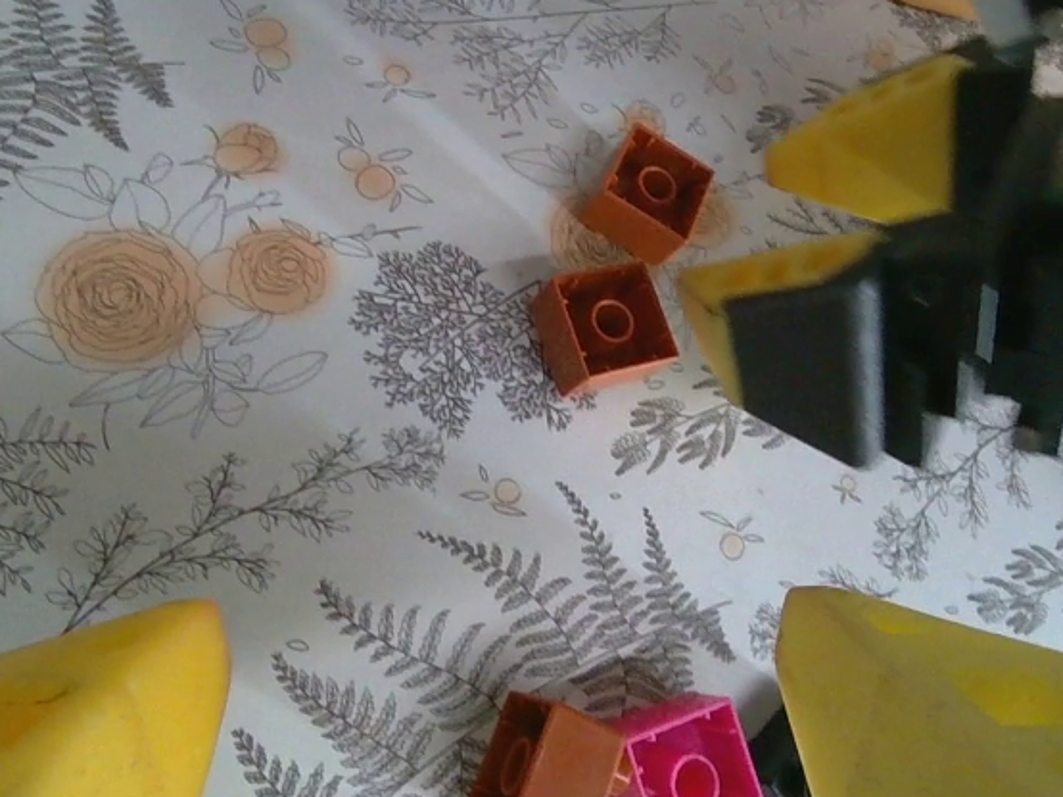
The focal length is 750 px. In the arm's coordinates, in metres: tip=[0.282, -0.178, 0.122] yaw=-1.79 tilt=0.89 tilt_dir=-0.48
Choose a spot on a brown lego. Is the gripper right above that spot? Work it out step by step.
Brown lego: at (645, 204)
Going straight down, the gripper lands at: (370, 652)
Error right in the image ≈ 0.075 m
Error up in the image ≈ 0.131 m
Image right, in the arm's axes = (cos(yaw), sin(yaw)) = (cos(-1.79), sin(-1.79)) = (-0.217, -0.976)
Image up, in the arm's axes = (-sin(yaw), cos(yaw)) = (0.976, -0.217)
Move = error right × image right + error up × image up = 0.075 × (-0.217, -0.976) + 0.131 × (0.976, -0.217) = (0.112, -0.102) m
Goal = tip + move = (0.282, -0.178) + (0.112, -0.102) = (0.394, -0.280) m
Length of the move = √(0.112² + (-0.102)²) = 0.151 m
Lined up (within 0.02 m)? 0.151 ≥ 0.02, so no
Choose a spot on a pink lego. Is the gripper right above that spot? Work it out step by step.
Pink lego: at (687, 751)
Going straight down, the gripper lands at: (370, 652)
Error right in the image ≈ 0.076 m
Error up in the image ≈ -0.023 m
Image right, in the arm's axes = (cos(yaw), sin(yaw)) = (cos(-1.79), sin(-1.79)) = (-0.217, -0.976)
Image up, in the arm's axes = (-sin(yaw), cos(yaw)) = (0.976, -0.217)
Move = error right × image right + error up × image up = 0.076 × (-0.217, -0.976) + (-0.023) × (0.976, -0.217) = (-0.039, -0.069) m
Goal = tip + move = (0.282, -0.178) + (-0.039, -0.069) = (0.243, -0.247) m
Length of the move = √((-0.039)² + (-0.069)²) = 0.079 m
Lined up (within 0.02 m)? 0.079 ≥ 0.02, so no
